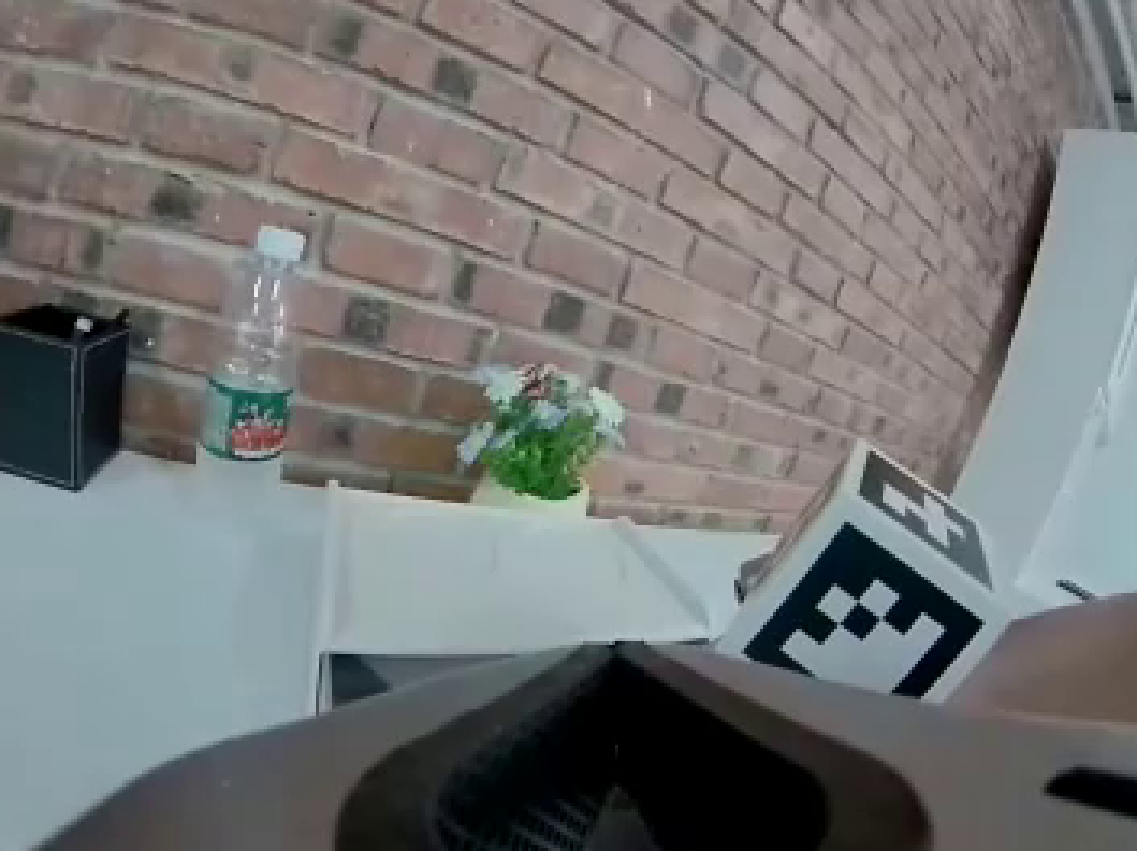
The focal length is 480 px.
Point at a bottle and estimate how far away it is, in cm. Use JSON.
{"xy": [246, 346], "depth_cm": 29.4}
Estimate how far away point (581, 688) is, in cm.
8.8
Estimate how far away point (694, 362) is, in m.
0.620
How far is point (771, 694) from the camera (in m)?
0.077
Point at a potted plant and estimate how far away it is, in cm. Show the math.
Location: (536, 427)
Endpoints: (488, 407), (595, 460)
Span in pixels = √((595 − 488)² + (460 − 407)²) = 119 px
Physical span ≈ 10.5 cm
Depth = focal length × physical span ÷ span in pixels = 480 × 10.5 ÷ 119 = 42.4 cm
